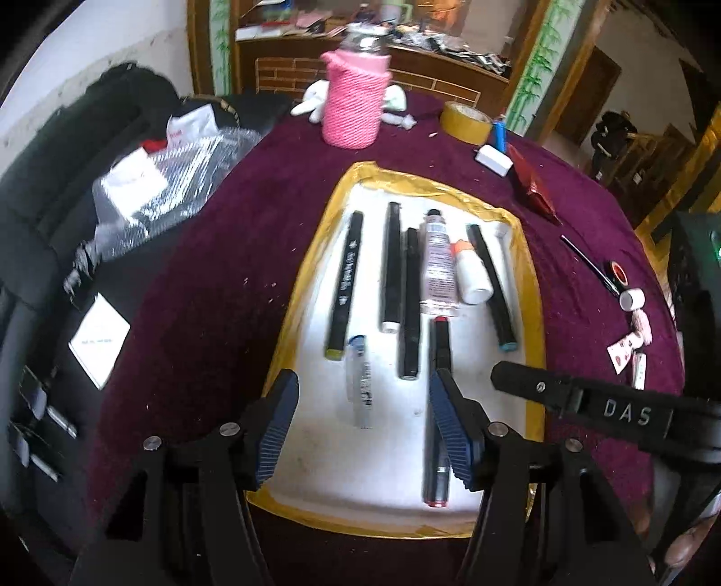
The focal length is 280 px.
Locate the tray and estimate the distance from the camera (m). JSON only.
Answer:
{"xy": [536, 288], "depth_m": 0.204}

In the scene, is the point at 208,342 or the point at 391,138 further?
the point at 391,138

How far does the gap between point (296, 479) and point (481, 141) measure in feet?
1.853

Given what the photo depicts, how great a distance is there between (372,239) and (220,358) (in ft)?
0.540

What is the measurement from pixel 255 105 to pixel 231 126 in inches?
7.41

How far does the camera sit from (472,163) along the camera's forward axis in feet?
1.234

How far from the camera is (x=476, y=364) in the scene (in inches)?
8.07

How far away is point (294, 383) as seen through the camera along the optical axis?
0.361ft

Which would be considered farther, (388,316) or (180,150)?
(180,150)

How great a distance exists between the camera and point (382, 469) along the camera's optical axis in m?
0.158

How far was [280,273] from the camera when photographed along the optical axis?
0.737 feet

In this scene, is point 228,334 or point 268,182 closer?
point 228,334

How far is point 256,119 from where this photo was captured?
0.779 meters

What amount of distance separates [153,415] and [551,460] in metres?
0.232

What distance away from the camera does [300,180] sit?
0.287 meters

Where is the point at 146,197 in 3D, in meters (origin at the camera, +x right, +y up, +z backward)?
(-0.621, 0.310, -0.574)

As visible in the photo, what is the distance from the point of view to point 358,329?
207mm

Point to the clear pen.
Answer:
(360, 383)

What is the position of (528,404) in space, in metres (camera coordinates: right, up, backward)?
(0.127, -0.076, -0.174)
